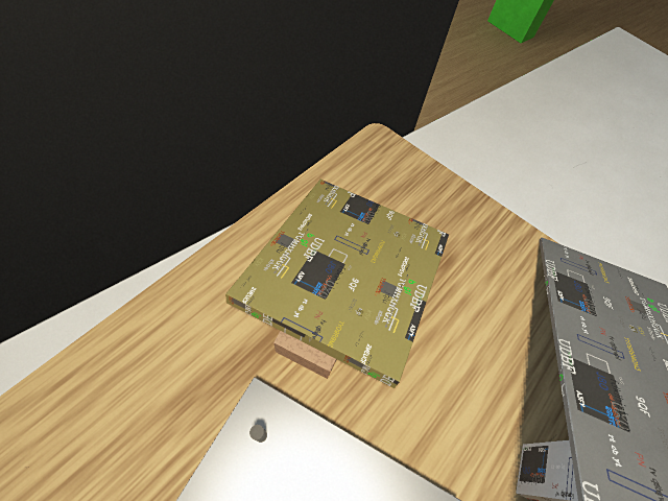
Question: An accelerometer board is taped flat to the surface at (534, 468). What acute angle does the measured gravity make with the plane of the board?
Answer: 0 deg

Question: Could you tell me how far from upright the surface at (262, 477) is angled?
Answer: 90 deg

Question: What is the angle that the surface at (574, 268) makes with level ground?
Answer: 21 deg

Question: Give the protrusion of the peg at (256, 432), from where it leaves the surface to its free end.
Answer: 2.8 centimeters

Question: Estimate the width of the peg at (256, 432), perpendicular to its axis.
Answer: 0.7 centimeters

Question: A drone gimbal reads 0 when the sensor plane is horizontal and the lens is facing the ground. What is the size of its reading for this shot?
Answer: 30 deg

